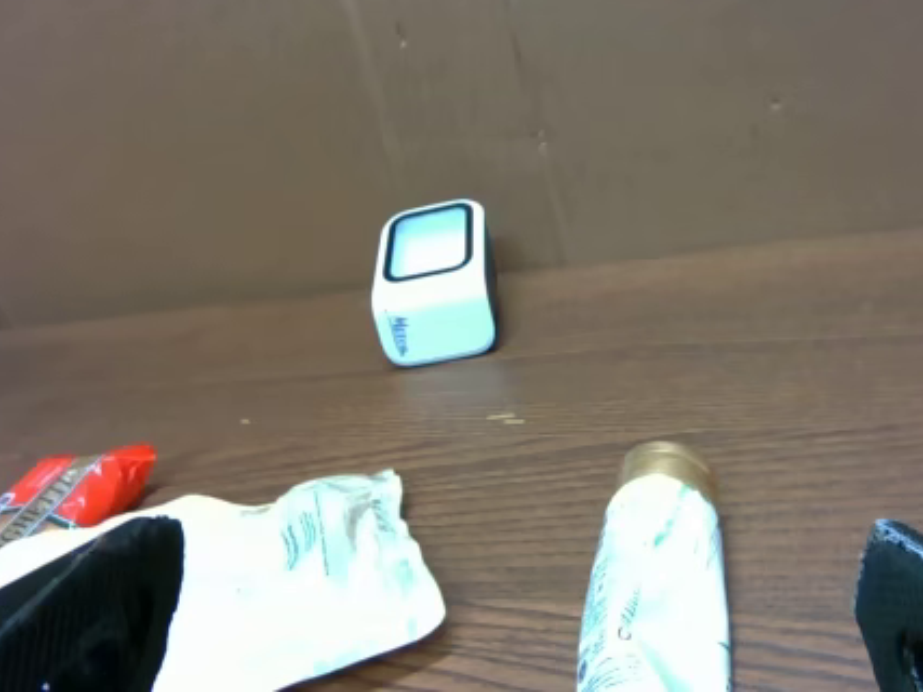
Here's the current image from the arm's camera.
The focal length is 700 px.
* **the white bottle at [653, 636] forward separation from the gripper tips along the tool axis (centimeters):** 10
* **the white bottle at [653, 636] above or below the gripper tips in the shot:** below
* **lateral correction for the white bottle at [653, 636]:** right
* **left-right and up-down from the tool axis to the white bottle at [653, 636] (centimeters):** right: 5 / down: 13
